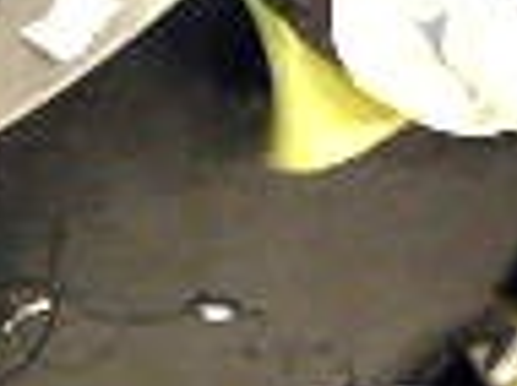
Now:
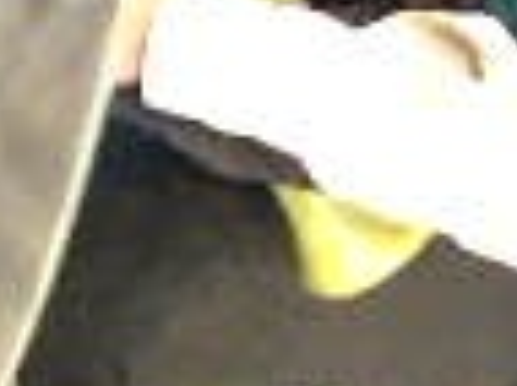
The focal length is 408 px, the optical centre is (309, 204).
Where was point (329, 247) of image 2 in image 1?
[301, 124]
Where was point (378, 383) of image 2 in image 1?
[289, 307]
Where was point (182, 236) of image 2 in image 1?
[152, 112]
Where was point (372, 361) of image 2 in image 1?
[290, 283]
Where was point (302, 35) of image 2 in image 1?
out of view
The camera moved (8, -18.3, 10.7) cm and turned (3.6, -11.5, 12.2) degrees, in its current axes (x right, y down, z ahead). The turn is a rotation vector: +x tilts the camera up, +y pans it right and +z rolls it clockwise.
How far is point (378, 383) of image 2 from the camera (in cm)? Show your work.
In image 1: (289, 307)
Lens distortion: too large to triangulate
Estimated depth ~ 143.1 cm
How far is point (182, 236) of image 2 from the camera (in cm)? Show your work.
In image 1: (152, 112)
Lens distortion: too large to triangulate
Estimated depth ~ 97.5 cm
